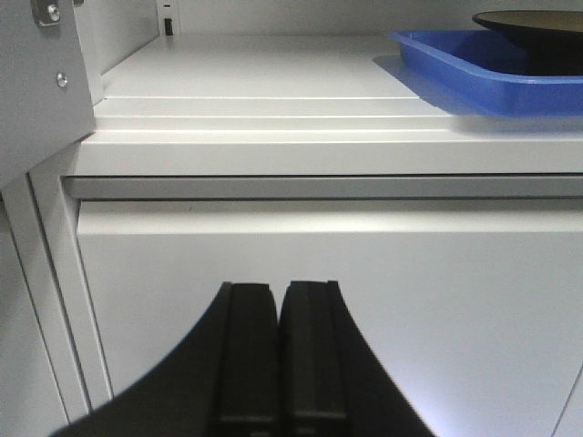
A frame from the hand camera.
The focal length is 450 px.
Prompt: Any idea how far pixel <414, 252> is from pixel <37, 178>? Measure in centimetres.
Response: That's roughly 28.6 cm.

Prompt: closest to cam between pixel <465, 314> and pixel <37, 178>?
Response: Pixel <37, 178>, it seems.

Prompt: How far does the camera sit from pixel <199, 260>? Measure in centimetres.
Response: Around 35.7 cm.

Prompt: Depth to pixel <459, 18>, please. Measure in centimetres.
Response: The camera is 71.3 cm from pixel <459, 18>.

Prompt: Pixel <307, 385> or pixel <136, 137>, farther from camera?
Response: pixel <136, 137>

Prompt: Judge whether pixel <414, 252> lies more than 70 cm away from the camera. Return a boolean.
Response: False

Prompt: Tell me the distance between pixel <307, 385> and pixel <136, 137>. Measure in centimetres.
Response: Somewhere around 27.8 cm.

